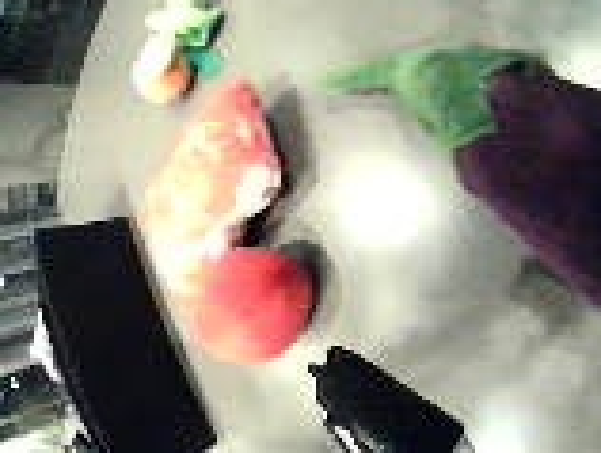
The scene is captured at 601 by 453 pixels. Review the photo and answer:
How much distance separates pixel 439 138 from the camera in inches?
4.21

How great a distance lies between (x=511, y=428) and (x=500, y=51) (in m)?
0.188

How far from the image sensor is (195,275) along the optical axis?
0.203 meters

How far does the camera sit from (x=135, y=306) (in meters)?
0.340

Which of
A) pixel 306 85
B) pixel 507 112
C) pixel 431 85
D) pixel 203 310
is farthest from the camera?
pixel 306 85

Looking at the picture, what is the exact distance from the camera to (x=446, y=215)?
0.142 meters

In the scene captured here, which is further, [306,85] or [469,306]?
[306,85]

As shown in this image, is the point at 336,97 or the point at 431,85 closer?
the point at 431,85

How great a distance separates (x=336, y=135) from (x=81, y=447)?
126.25 inches

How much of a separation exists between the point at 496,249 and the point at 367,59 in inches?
5.10

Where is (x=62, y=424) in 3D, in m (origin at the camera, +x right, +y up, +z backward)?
(-4.785, -3.768, -3.679)

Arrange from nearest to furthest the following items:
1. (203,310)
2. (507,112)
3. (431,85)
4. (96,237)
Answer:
(507,112), (431,85), (203,310), (96,237)

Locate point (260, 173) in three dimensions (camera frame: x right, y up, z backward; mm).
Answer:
(-23, 32, -167)

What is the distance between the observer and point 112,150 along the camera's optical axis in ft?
1.367

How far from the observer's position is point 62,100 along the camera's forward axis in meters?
1.262

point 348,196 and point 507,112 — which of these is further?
point 348,196

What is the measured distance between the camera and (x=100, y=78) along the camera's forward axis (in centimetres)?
44.1

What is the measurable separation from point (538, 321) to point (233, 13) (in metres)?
0.317

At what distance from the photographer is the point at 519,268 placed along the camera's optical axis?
0.120 meters

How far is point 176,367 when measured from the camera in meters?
0.338

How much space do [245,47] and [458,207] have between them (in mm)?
204

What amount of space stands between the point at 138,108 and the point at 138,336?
0.306 meters

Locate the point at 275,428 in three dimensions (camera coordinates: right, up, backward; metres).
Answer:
(-0.024, -0.199, -0.240)
